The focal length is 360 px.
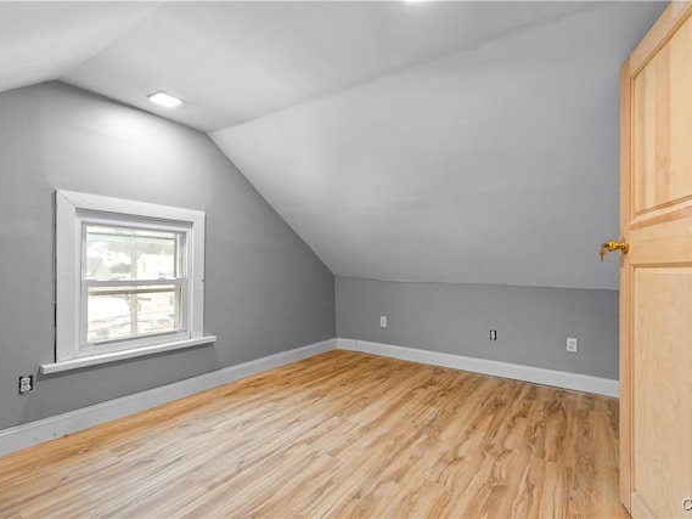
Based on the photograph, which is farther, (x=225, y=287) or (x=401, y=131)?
(x=225, y=287)

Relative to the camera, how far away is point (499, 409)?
8.90 ft

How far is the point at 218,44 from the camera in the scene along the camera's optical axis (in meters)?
1.81

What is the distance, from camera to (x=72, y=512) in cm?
157

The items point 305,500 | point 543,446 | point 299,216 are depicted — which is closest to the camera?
point 305,500

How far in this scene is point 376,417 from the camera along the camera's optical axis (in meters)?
2.56

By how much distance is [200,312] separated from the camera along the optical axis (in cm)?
303

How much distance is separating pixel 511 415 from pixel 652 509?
4.11ft

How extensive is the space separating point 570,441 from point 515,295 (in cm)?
149

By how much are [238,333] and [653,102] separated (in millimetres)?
3198

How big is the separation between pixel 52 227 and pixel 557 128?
10.1 feet

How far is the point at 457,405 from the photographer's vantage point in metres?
2.77

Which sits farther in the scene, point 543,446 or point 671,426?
point 543,446

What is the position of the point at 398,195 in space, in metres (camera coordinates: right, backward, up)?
(0.43, -2.96, 0.53)

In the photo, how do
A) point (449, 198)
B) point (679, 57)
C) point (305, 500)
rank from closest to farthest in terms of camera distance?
point (679, 57) → point (305, 500) → point (449, 198)

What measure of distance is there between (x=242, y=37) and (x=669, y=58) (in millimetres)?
1738

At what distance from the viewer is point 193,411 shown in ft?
8.65

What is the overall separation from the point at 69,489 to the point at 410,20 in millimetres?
2709

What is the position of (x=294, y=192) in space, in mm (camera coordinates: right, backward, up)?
(-478, -3377, 625)

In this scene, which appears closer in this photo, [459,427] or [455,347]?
[459,427]

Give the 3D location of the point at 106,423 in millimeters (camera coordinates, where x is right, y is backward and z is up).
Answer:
(-1612, -2416, -1104)

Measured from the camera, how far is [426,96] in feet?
7.13

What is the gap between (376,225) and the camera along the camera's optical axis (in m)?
3.40
